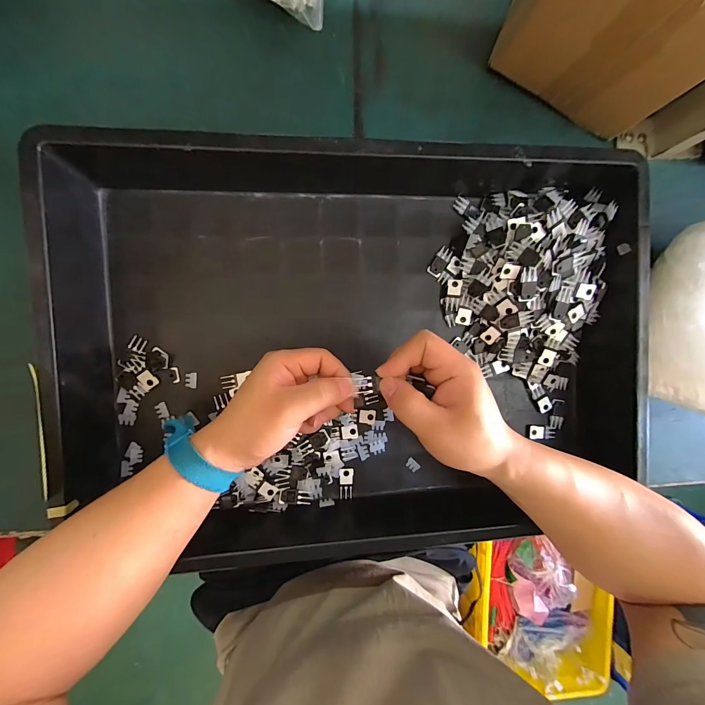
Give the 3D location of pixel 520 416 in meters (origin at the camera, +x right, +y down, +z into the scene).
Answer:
(0.199, 0.076, 0.386)

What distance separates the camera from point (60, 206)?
0.862ft

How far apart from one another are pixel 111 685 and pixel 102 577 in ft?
4.79

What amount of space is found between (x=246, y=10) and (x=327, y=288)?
30.3 cm

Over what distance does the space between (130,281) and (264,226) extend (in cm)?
14.5

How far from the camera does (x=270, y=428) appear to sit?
0.737ft

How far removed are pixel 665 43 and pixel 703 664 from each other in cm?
48.5

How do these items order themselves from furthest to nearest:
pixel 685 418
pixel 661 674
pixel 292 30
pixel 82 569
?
pixel 685 418, pixel 292 30, pixel 661 674, pixel 82 569

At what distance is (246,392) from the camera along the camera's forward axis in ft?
0.79

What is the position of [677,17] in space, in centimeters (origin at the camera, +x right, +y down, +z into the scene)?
(26.4, -27.3, 27.3)

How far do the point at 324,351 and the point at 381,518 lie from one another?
22.5cm

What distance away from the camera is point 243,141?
26.0 cm

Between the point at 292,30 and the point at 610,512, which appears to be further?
the point at 292,30

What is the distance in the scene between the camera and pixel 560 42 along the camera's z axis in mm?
319

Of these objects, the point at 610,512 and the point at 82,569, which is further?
the point at 610,512

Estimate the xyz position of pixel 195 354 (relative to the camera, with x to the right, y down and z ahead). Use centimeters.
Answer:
(-16.6, 0.3, 33.1)

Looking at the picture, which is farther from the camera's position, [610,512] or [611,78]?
[611,78]

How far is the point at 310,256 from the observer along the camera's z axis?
1.135 ft

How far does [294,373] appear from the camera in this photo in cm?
25.4

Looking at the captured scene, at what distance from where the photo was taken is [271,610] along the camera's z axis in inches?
15.73

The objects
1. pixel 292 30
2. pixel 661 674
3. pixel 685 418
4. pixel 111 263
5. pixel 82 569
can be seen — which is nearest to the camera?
pixel 82 569

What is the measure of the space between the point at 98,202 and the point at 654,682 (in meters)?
0.59

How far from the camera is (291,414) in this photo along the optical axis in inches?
8.91
